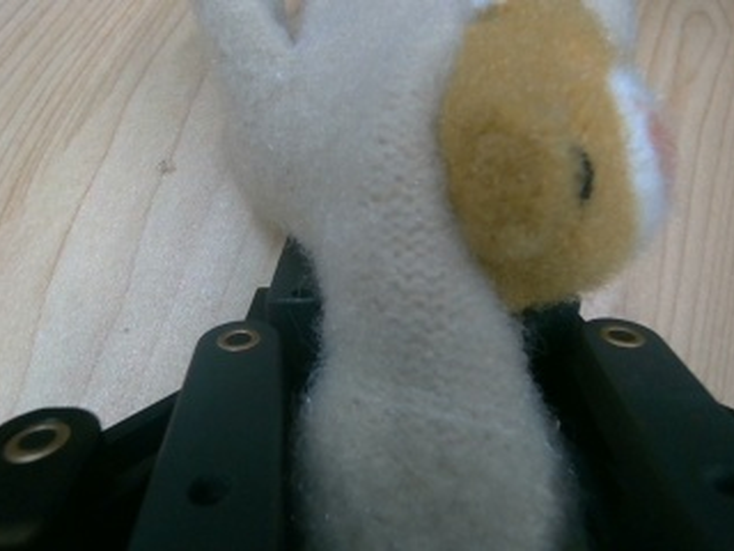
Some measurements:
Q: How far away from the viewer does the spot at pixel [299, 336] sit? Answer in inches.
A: 3.3 in.
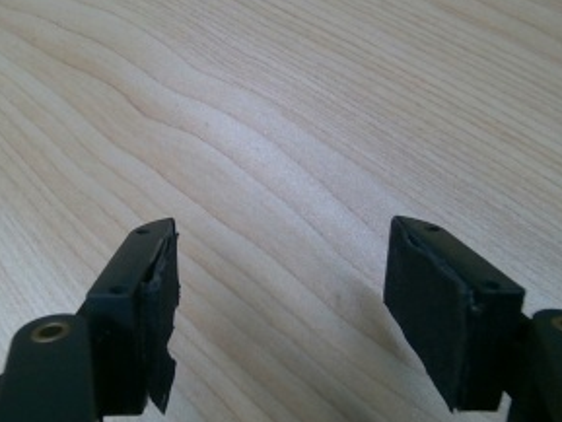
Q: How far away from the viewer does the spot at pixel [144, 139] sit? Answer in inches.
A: 5.9 in.
